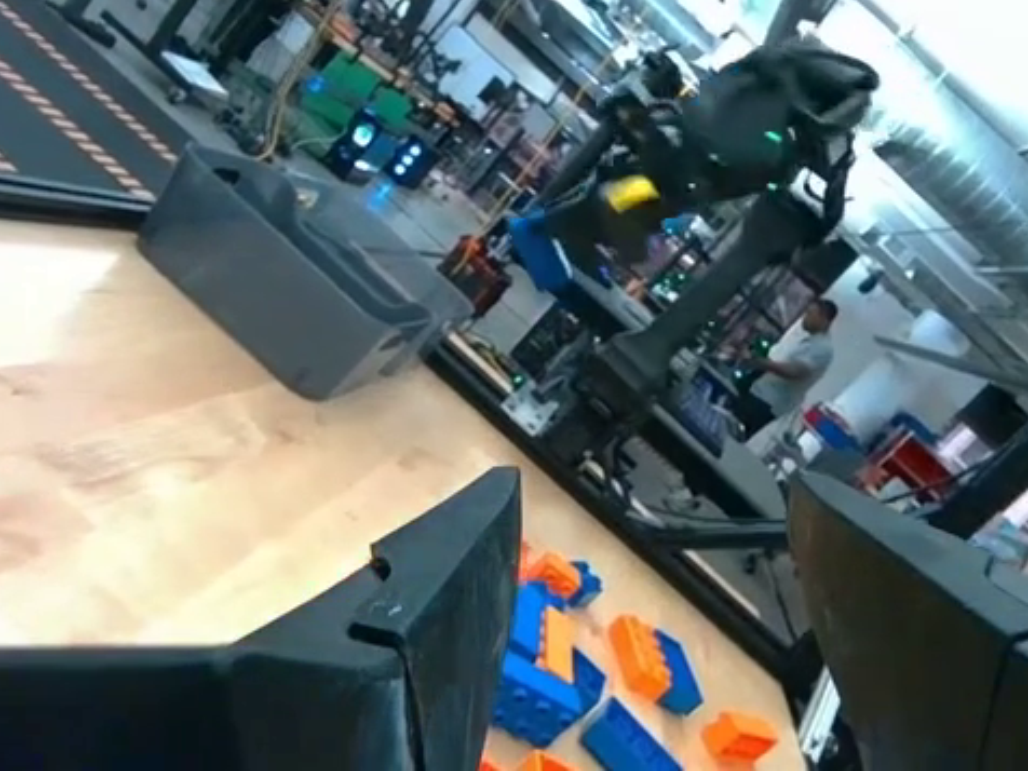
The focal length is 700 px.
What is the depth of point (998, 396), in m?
4.666
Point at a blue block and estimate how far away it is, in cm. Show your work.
Pixel: (681, 698)
Edges: (676, 643), (681, 714)
Apparent size = sqrt((681 - 676)**2 + (714 - 643)**2) = 71 px
Real size ~ 5.8 cm
Depth = focal length * real size / apparent size = 700 * 5.8 / 71 = 57.2 cm
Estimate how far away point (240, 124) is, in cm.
408.9
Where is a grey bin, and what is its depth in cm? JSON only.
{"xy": [335, 309], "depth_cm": 50.0}
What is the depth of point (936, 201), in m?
4.655
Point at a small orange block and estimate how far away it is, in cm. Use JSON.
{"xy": [558, 627], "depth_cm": 45.2}
